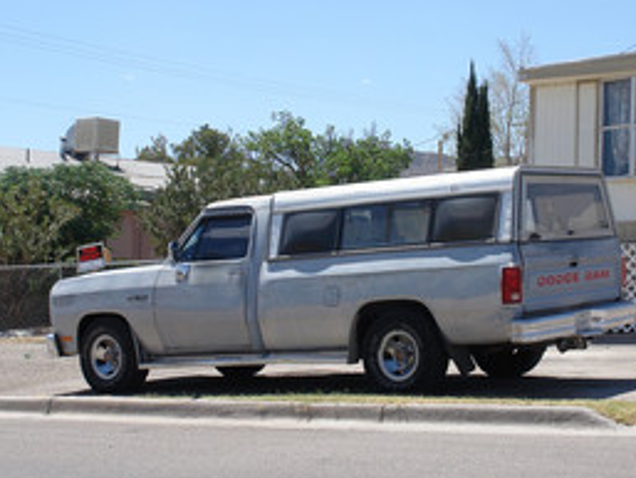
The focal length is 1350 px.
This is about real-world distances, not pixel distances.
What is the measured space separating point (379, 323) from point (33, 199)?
13175 mm

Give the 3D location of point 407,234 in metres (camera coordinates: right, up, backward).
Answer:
(0.81, 0.05, -12.25)

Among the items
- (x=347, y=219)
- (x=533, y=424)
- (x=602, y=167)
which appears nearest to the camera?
(x=533, y=424)

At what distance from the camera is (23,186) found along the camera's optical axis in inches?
987

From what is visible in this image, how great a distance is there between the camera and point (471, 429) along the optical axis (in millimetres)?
10604

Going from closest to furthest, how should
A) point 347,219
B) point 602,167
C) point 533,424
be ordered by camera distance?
point 533,424
point 347,219
point 602,167

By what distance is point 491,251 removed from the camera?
1170cm

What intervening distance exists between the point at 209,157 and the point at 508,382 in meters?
14.6

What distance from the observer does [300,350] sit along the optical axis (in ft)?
41.7

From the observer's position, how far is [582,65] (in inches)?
794

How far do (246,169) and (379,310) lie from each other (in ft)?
45.7

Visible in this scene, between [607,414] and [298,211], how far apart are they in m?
3.76

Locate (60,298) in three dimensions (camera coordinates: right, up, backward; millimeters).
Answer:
(-2703, -623, -14219)

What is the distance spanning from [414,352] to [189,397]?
2.41 meters

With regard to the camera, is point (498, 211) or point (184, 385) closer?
point (498, 211)

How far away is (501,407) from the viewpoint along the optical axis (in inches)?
429

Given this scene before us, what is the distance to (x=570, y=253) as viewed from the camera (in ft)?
40.2

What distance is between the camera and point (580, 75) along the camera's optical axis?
20.2 metres

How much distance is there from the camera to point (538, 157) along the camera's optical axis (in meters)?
20.7

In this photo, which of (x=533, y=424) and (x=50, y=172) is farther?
(x=50, y=172)

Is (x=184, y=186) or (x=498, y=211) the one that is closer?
(x=498, y=211)

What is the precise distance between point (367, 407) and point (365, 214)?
197 centimetres

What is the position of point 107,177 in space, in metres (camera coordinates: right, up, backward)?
(-4.15, 1.22, -26.67)
